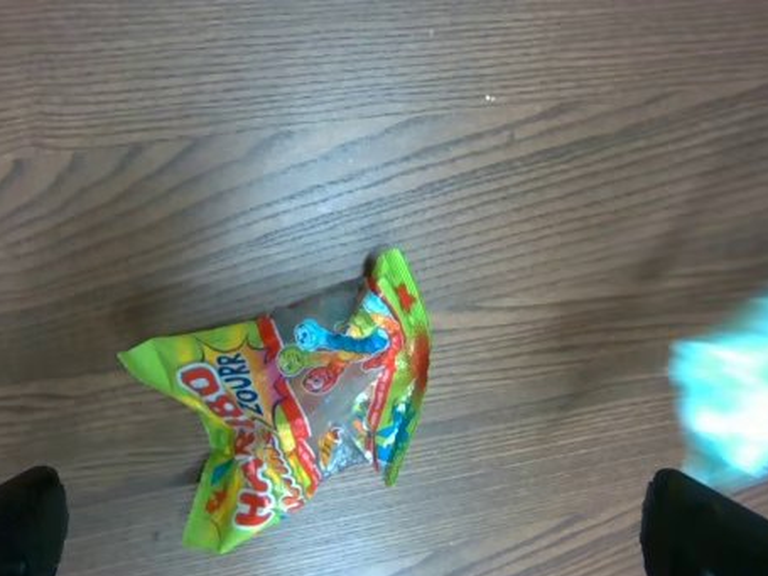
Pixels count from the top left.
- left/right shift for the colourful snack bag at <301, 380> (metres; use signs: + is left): 0.024
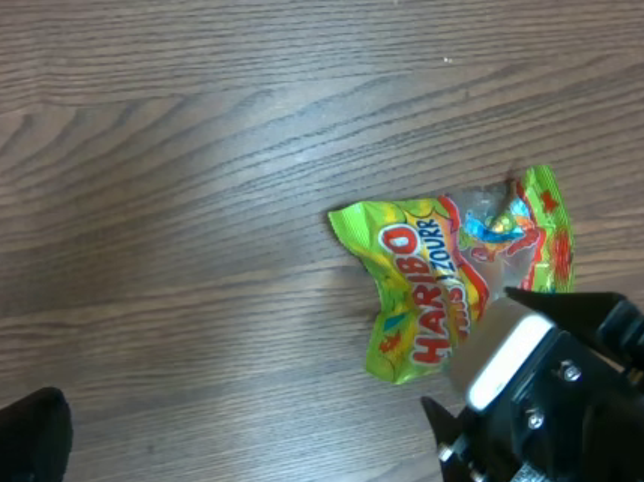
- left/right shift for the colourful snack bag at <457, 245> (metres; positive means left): -0.088
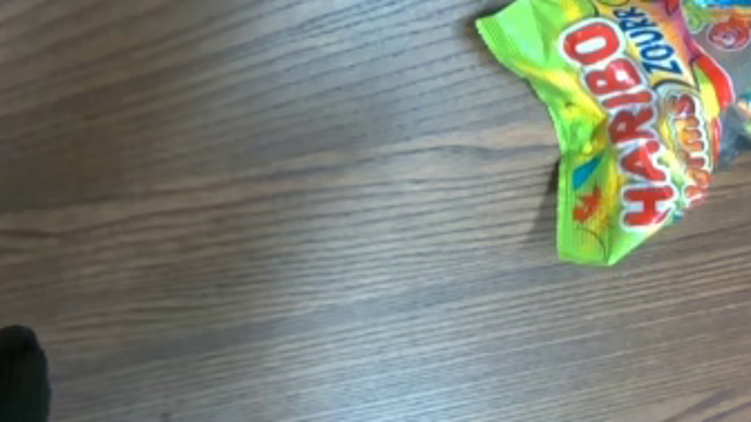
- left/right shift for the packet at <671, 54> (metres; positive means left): -0.114
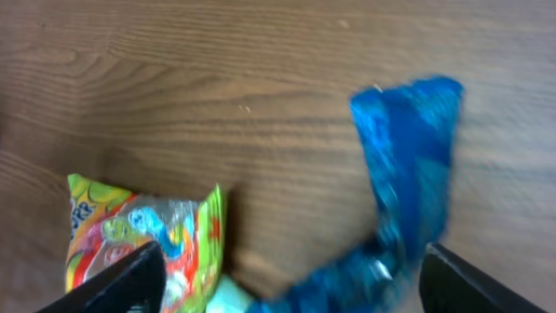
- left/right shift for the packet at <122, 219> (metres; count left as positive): 0.118
